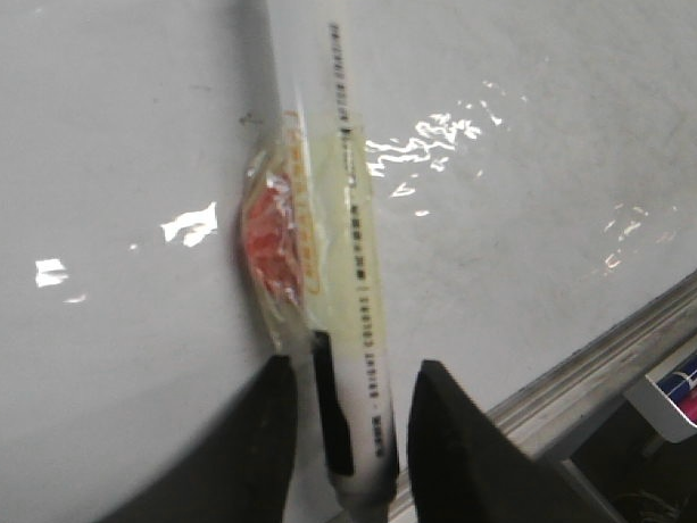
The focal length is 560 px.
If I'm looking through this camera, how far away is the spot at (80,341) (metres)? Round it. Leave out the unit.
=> 0.11
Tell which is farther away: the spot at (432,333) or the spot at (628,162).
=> spot at (628,162)
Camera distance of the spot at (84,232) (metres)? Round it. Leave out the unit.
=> 0.11
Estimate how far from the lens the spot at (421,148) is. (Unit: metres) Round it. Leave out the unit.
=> 0.15
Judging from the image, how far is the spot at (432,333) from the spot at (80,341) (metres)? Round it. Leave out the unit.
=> 0.09
